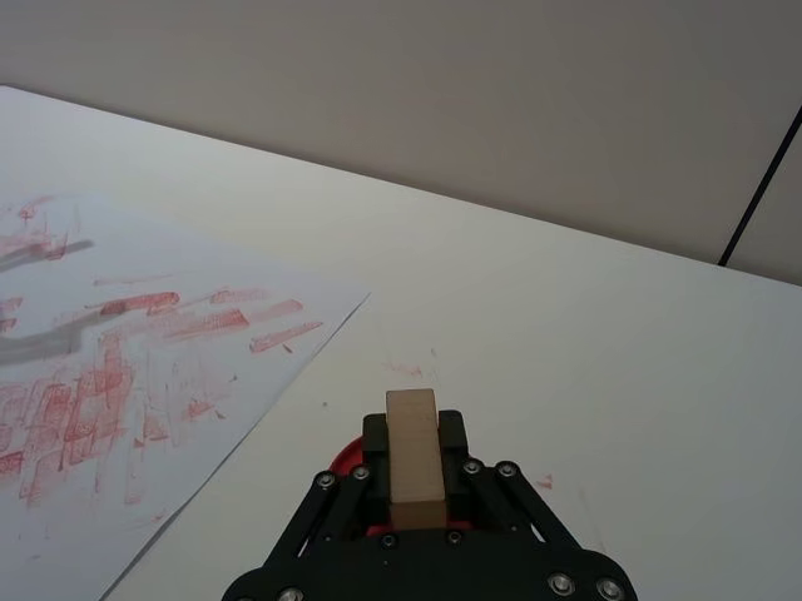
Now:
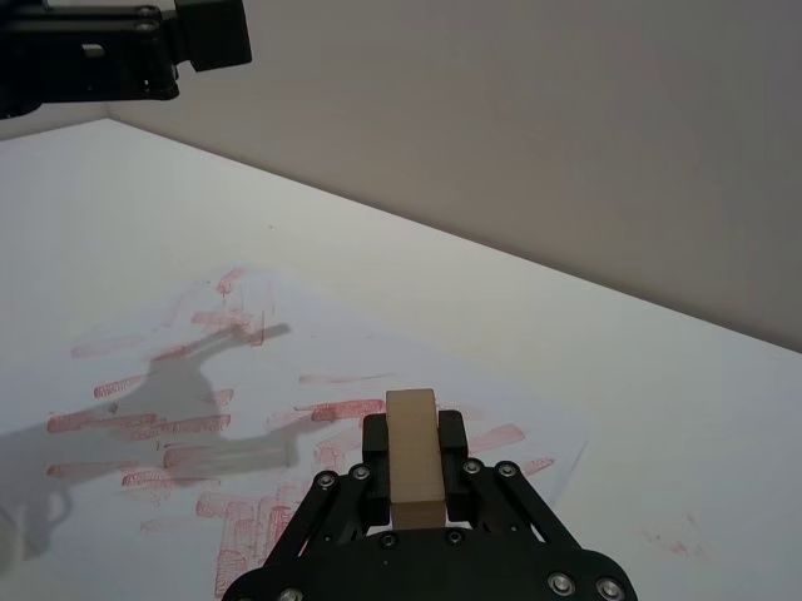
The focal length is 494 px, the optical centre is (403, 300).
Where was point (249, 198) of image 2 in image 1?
[69, 133]
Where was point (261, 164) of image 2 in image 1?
[86, 101]
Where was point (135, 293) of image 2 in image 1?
out of view
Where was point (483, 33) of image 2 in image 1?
out of view
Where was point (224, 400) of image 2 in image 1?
[12, 306]
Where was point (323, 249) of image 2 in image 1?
[141, 174]
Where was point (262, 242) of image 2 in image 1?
[76, 171]
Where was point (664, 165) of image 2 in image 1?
[440, 64]
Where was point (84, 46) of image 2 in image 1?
out of view
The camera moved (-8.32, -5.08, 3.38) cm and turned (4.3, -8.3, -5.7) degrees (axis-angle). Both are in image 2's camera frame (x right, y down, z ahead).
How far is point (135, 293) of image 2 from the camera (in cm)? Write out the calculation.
Same point in image 1: out of view, so can't triangulate
Depth ≈ 36.1 cm
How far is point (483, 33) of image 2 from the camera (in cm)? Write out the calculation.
Same point in image 1: out of view, so can't triangulate
Depth ≈ 37.3 cm
